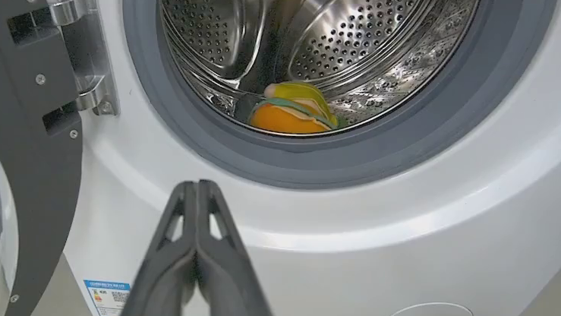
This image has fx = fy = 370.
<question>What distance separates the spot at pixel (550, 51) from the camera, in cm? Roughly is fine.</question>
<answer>It's 34 centimetres away.</answer>
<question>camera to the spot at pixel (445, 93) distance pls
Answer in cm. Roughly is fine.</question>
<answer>Looks like 40 centimetres.</answer>
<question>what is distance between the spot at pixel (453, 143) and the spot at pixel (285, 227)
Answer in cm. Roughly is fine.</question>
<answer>roughly 19 centimetres</answer>
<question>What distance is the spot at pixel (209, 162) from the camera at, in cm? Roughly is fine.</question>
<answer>I'd estimate 39 centimetres.</answer>
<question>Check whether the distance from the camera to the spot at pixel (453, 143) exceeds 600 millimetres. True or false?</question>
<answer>false</answer>
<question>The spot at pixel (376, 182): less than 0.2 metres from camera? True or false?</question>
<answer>false</answer>
